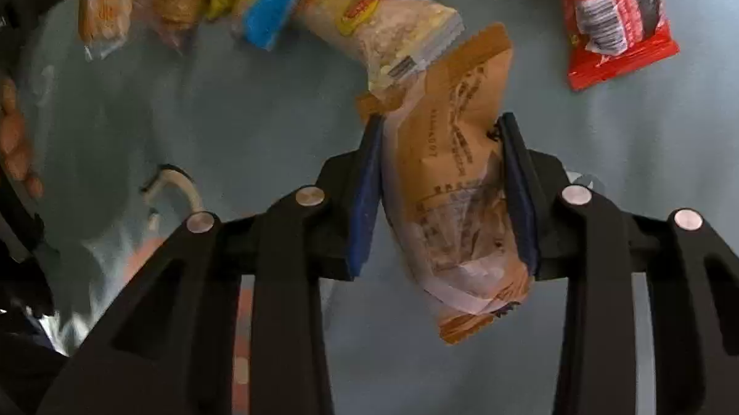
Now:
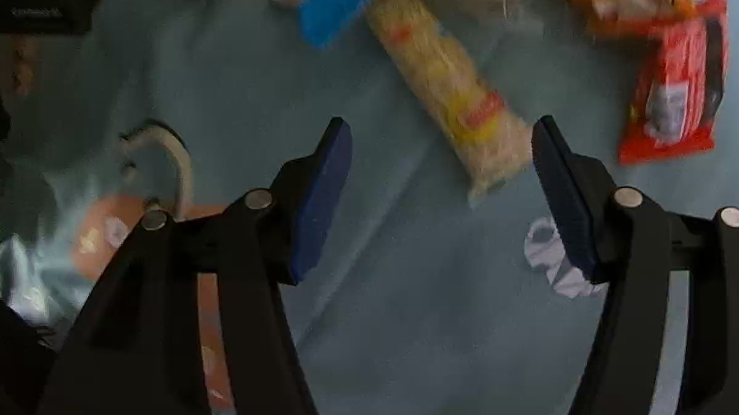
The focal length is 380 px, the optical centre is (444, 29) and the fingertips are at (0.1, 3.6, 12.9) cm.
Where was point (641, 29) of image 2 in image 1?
out of view
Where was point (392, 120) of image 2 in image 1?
[354, 103]
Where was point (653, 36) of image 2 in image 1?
out of view
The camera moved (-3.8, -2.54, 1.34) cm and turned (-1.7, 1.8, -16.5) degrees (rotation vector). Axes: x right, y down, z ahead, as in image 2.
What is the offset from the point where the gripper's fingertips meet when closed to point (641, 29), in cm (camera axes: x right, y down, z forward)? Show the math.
Match in image 1: out of view, so can't triangulate
Depth ≈ 15.3 cm
Right of the camera ≈ 8.7 cm
Down from the camera ≈ 0.0 cm
From the fingertips = (right, down, depth) - fingertips = (8.7, 0.0, 15.3) - (0.1, 3.6, 12.9) = (8.6, -3.6, 2.4) cm
Between the fingers? no
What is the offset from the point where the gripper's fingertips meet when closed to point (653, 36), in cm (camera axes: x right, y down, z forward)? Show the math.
Match in image 1: out of view, so can't triangulate
Depth ≈ 14.8 cm
Right of the camera ≈ 9.1 cm
Down from the camera ≈ 0.3 cm
From the fingertips = (right, down, depth) - fingertips = (9.1, 0.3, 14.8) - (0.1, 3.6, 12.9) = (9.0, -3.3, 1.9) cm
Between the fingers? no
